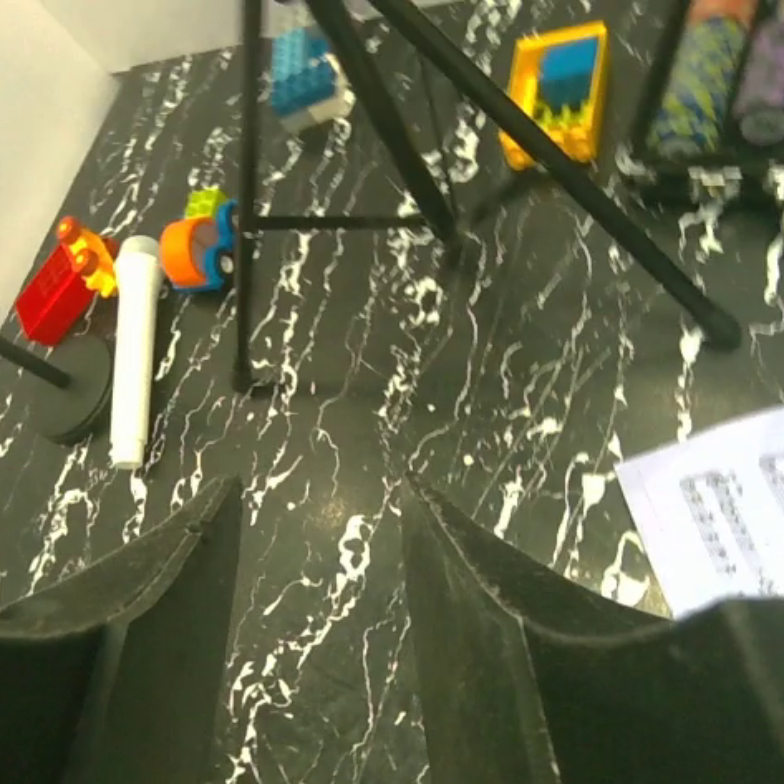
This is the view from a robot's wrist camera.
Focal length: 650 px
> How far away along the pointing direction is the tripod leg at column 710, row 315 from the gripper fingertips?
19.8 cm
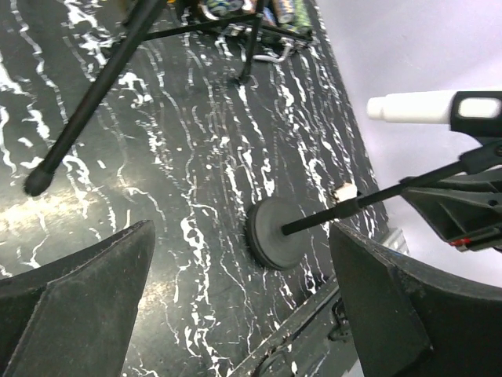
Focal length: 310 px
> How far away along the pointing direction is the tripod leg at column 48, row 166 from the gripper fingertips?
10.4 cm
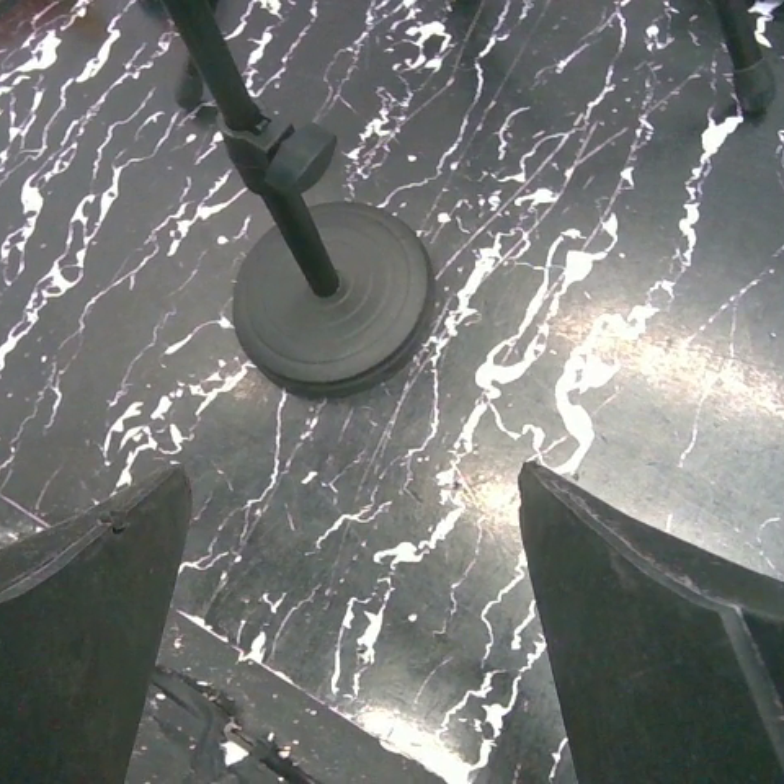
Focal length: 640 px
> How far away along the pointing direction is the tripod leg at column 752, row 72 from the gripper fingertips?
26.1 cm
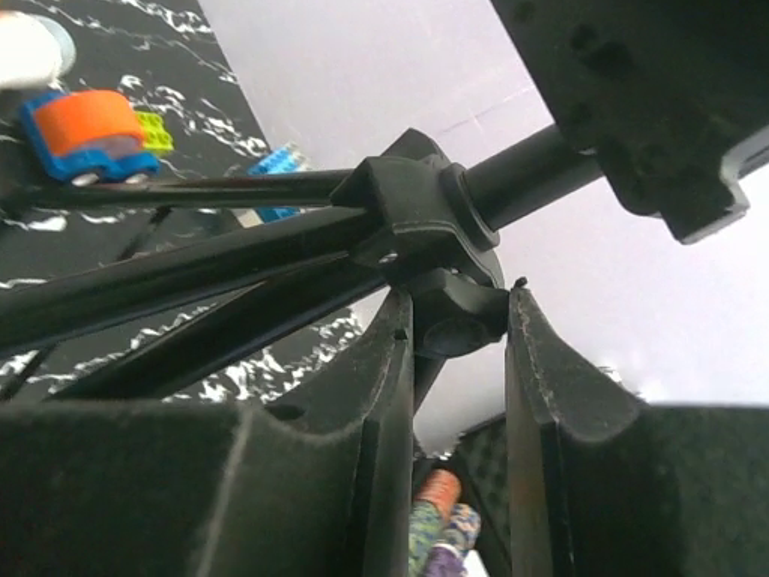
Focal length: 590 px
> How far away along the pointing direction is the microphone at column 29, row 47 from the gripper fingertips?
24.2 cm
